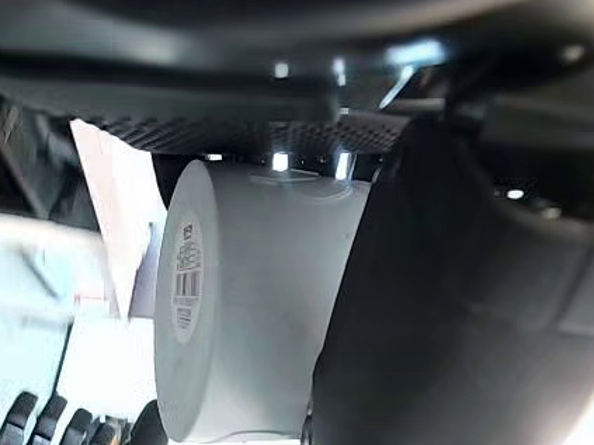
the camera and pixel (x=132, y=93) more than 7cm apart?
no
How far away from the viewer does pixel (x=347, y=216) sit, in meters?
0.088m
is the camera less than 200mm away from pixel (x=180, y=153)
yes
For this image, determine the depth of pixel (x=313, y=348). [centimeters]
7.8cm
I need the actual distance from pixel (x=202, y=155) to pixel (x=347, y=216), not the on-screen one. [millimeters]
36mm
